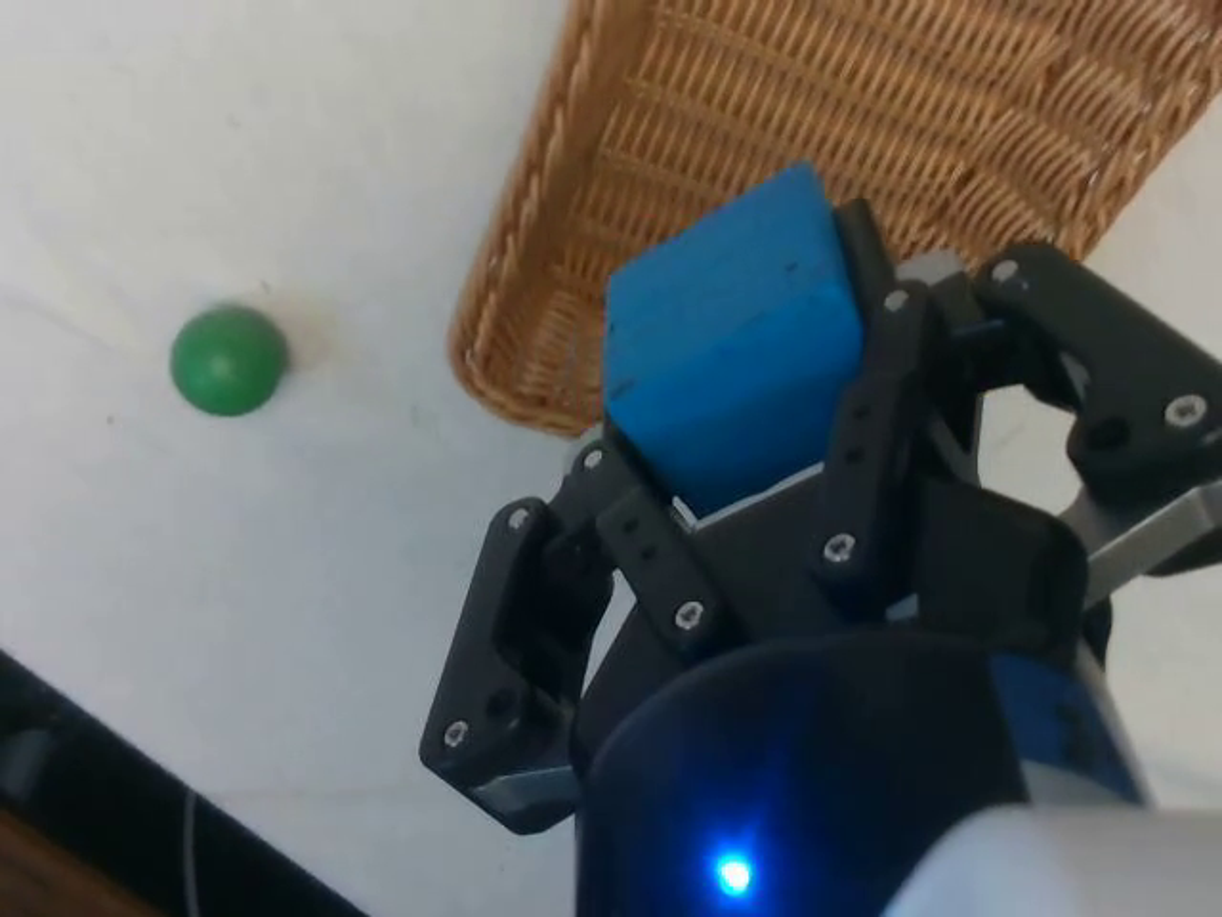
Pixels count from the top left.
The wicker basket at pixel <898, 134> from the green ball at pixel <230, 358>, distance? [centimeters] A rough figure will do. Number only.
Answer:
27
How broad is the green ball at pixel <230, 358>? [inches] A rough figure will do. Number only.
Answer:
2
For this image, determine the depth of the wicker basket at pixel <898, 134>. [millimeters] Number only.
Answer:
413
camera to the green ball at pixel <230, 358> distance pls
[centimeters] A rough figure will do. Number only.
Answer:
46
